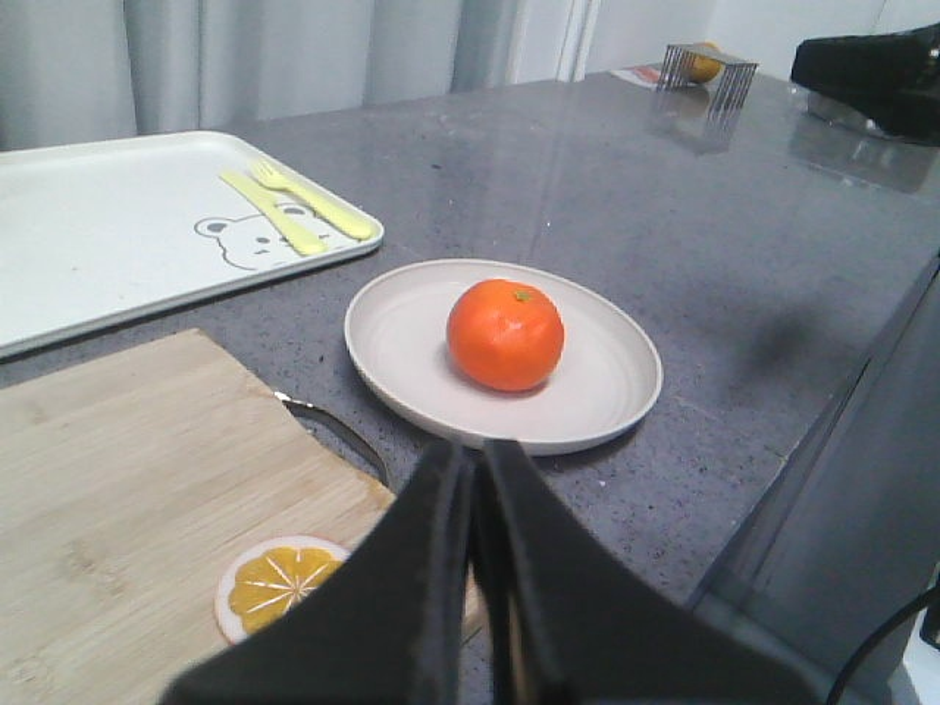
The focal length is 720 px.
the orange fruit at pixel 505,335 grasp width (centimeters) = 7
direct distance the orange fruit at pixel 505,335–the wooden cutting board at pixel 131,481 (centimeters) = 20
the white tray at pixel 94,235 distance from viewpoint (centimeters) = 53
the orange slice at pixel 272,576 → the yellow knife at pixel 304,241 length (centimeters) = 32
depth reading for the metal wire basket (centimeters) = 123
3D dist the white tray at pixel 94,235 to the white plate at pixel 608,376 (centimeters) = 38
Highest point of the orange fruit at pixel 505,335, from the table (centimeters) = 6
